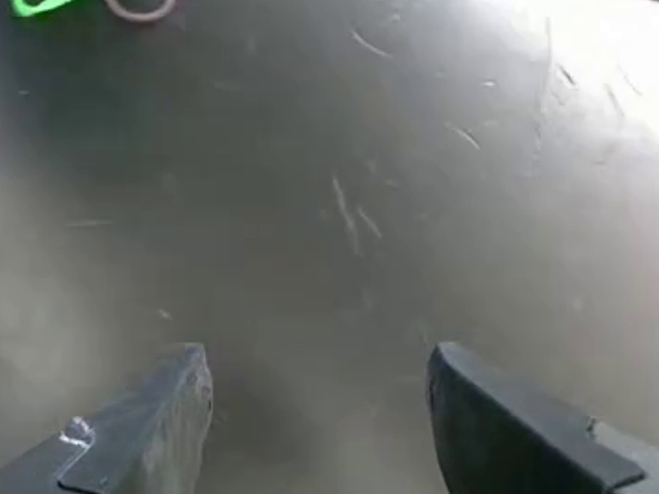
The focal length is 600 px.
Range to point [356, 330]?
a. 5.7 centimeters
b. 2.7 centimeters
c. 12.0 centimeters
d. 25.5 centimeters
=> d
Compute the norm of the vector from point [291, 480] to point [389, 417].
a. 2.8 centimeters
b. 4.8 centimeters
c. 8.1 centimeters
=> b
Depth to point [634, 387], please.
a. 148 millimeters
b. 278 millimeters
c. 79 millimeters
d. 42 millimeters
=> b
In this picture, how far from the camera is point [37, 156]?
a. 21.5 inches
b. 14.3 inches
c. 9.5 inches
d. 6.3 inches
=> c
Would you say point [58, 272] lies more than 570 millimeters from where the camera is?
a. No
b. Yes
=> a
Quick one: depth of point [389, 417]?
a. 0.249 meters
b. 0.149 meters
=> a
